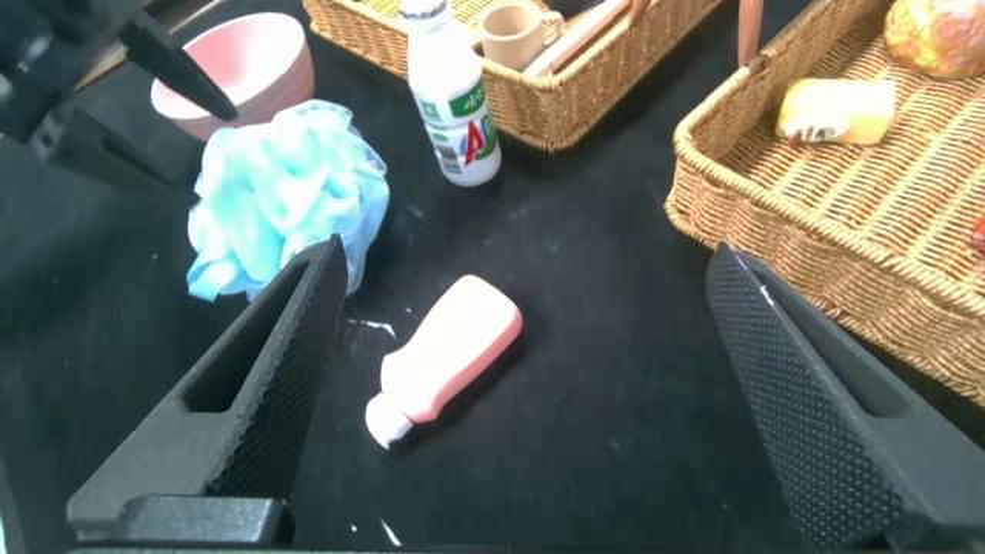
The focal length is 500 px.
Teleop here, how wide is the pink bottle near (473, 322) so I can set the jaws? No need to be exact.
Around 0.05 m.
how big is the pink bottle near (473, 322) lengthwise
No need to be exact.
Around 0.11 m.
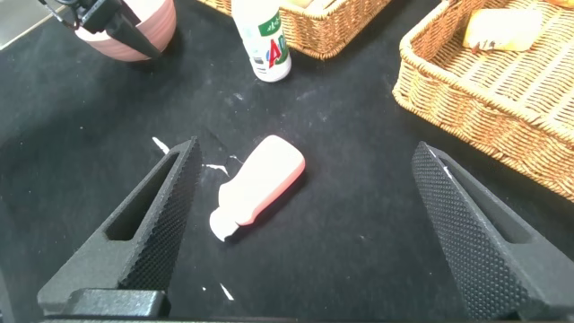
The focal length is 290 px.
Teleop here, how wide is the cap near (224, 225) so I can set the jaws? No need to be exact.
Around 0.02 m.
